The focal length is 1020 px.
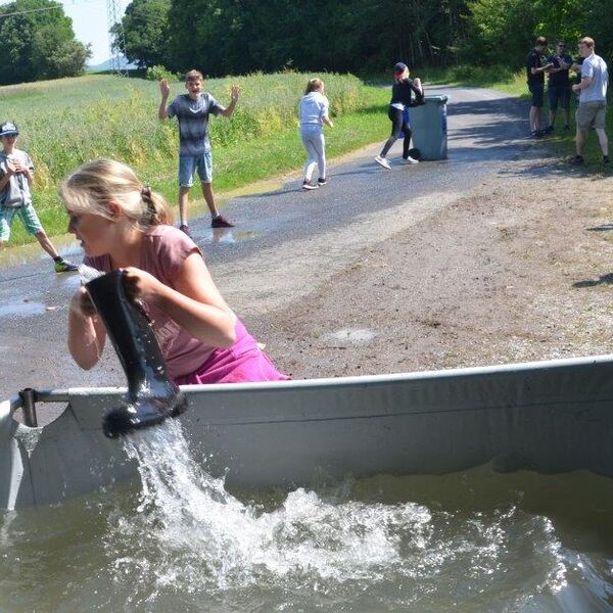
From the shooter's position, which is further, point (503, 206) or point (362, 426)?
point (503, 206)

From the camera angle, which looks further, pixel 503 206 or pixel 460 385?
pixel 503 206

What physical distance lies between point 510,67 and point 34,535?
173ft

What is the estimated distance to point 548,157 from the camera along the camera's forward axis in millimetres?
17547

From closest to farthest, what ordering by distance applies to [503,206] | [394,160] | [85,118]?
[503,206] → [394,160] → [85,118]

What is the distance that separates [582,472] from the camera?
4.42 m

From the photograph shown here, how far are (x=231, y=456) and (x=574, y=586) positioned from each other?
5.15 ft

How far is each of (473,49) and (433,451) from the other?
6211 centimetres

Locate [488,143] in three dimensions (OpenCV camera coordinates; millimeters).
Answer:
(3815, -3409, 21375)

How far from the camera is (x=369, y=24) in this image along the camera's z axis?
257ft

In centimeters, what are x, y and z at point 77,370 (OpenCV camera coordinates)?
(-176, 49, 786)

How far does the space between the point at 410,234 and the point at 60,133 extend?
39.7 ft

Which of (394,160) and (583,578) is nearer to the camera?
(583,578)

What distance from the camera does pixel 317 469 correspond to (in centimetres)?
457

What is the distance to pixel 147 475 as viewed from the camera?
15.2 feet

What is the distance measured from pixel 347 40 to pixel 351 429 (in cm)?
7850

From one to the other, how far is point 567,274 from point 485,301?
110 centimetres

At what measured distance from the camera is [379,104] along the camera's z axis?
3475cm

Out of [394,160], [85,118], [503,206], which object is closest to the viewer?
[503,206]

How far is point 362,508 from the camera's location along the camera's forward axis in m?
4.64

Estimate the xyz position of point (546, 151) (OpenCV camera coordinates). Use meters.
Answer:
(4.33, -2.80, 18.47)

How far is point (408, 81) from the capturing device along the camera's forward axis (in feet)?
61.7

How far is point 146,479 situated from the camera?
184 inches
